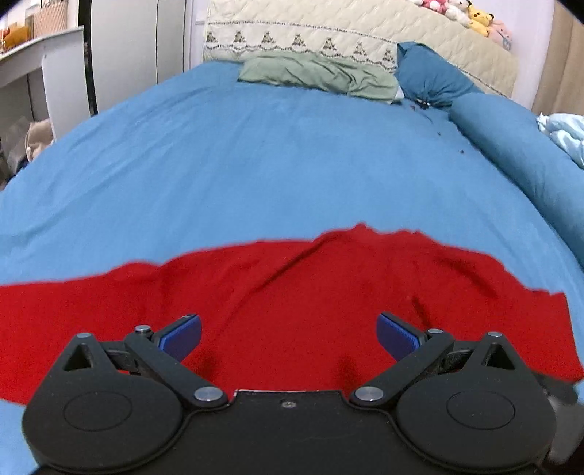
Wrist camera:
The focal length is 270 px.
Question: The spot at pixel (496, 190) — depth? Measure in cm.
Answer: 47.8

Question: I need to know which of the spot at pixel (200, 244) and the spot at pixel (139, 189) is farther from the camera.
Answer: spot at pixel (139, 189)

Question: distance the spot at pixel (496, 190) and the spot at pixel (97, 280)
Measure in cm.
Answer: 73.8

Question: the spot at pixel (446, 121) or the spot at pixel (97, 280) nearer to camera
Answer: spot at pixel (97, 280)

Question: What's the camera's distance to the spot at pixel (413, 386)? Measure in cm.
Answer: 6.0

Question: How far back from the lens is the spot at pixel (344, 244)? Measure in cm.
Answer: 29.2

